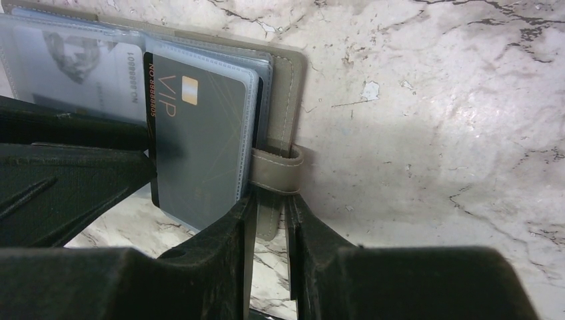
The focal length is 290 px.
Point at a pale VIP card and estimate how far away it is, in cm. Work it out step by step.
Position in the image: (83, 71)
Endpoints: (23, 65), (143, 85)
Apparent span = √((143 - 23)² + (85 - 65)²) = 122 px
Actual span ≈ 5.8 cm
Depth = focal length · actual span / apparent span = 290 · 5.8 / 122 = 13.8 cm
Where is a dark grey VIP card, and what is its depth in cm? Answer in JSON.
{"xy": [196, 99], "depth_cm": 12.5}
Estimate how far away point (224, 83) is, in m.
0.116
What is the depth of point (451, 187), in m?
0.123
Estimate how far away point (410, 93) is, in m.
0.112
